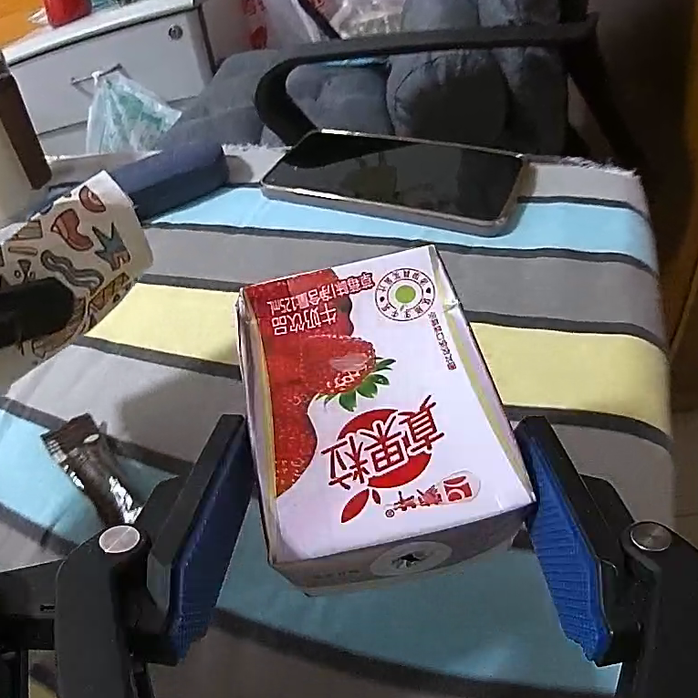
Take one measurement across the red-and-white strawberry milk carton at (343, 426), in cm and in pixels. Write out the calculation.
Actual span ≈ 5.0 cm
Edge pixels: (252, 446), (498, 393)
Span in pixels = sqrt((498 - 252)^2 + (446 - 393)^2) = 252 px
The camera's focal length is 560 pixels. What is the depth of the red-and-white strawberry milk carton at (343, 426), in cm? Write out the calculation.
Depth = focal length * actual span / span in pixels = 560 * 5.0 / 252 = 11.1 cm
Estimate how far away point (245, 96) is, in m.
0.64
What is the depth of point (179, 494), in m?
0.09
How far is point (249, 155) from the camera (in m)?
0.39
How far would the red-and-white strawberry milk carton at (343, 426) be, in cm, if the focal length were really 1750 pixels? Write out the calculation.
Depth = focal length * actual span / span in pixels = 1750 * 5.0 / 252 = 34.7 cm
